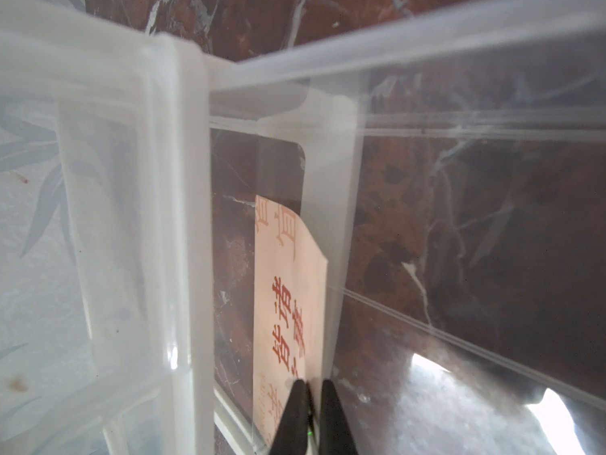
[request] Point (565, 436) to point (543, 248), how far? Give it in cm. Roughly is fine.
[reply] 5cm
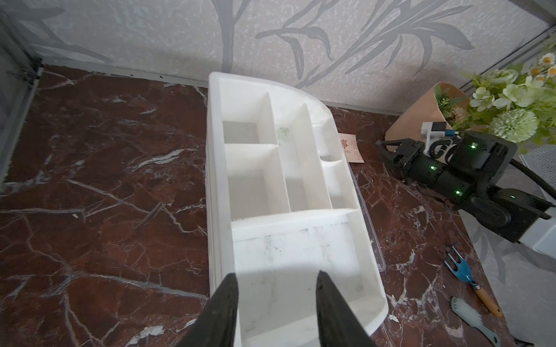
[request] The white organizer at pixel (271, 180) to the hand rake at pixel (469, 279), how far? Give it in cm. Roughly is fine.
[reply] 71cm
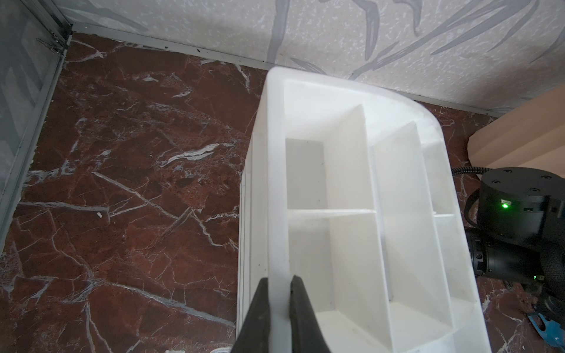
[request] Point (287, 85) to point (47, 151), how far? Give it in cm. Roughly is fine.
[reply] 40cm
